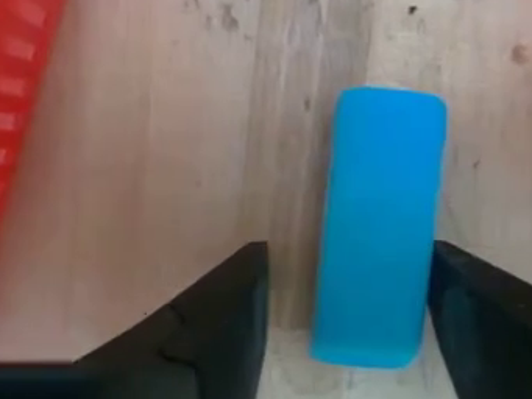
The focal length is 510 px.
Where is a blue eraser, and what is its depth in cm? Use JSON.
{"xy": [378, 240], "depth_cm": 8.9}
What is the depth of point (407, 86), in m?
0.100
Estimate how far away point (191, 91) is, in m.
0.101
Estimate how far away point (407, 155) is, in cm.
8.7
